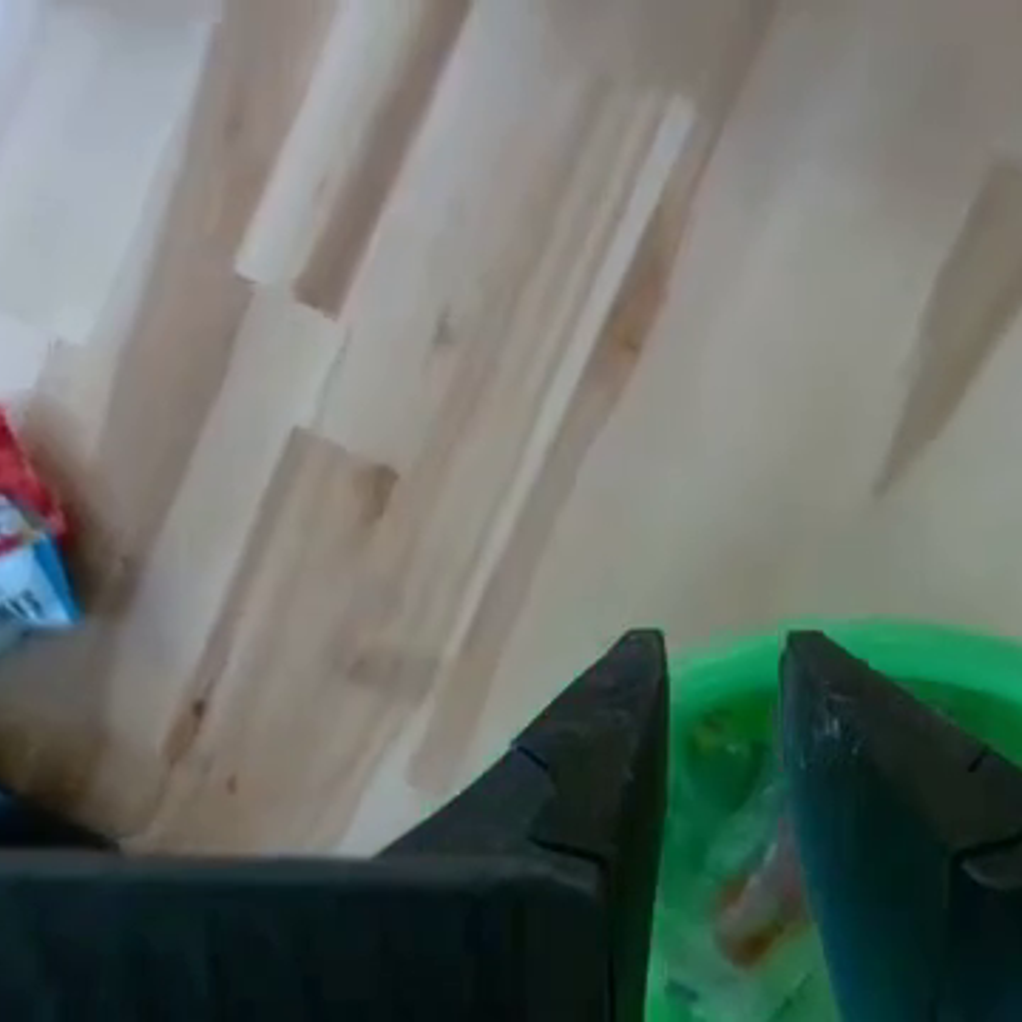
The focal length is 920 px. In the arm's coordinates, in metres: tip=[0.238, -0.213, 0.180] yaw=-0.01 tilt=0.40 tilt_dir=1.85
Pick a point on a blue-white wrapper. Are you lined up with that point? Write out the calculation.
Blue-white wrapper: at (7, 600)
Where the gripper would land: (752, 594)
Offset right in the picture ≈ -0.256 m
Offset up in the picture ≈ -0.003 m
Picture right, in the arm's axes = (cos(yaw), sin(yaw)) = (cos(-0.01), sin(-0.01)) = (1.000, -0.010)
Picture up, in the arm's axes = (-sin(yaw), cos(yaw)) = (0.010, 1.000)
Move = offset right × picture right + offset up × picture up = -0.256 × (1.000, -0.010) + (-0.003) × (0.010, 1.000) = (-0.256, 0.000) m
Target = tip + move = (0.238, -0.213) + (-0.256, 0.000) = (-0.018, -0.213) m
Length of the move = √((-0.256)² + 0.000²) = 0.256 m
Lined up (within 0.02 m)? 0.256 ≥ 0.02, so no
